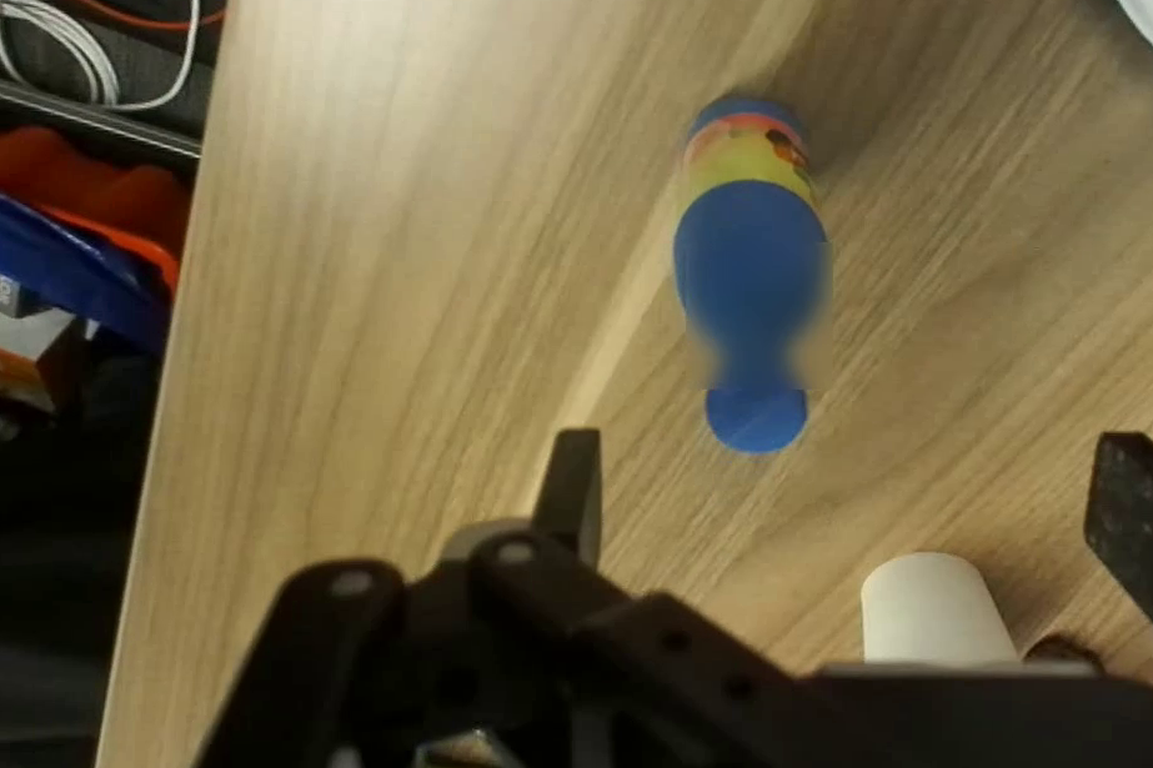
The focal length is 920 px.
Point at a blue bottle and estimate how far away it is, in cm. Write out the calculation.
Location: (751, 257)
Endpoints: (672, 275), (830, 275)
Apparent size = 830 − 672 = 158 px
Physical size ≈ 3.2 cm
Distance = focal length × physical size ÷ apparent size = 920 × 3.2 ÷ 158 = 18.6 cm
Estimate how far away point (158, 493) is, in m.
0.329
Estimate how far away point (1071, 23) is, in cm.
22.1
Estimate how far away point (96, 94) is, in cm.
138.5
